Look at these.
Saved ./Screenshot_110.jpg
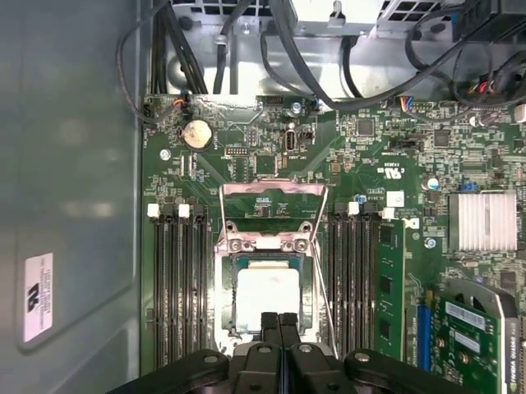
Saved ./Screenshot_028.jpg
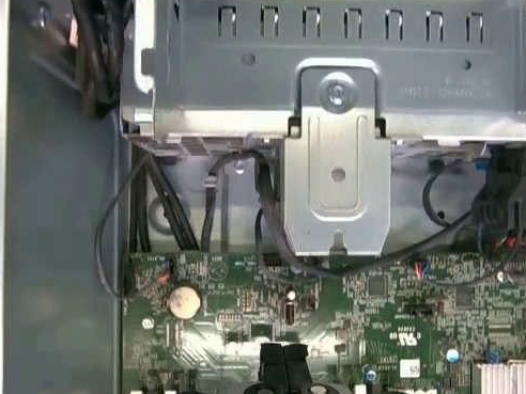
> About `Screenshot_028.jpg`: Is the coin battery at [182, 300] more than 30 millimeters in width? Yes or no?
No.
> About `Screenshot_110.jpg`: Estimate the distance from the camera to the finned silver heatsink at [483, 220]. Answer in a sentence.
It's 234 millimeters away.
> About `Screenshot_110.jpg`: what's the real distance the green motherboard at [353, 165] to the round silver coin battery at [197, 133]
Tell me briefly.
115 millimeters or so.
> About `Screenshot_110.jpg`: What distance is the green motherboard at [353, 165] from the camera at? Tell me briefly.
Depth: 240 millimeters.
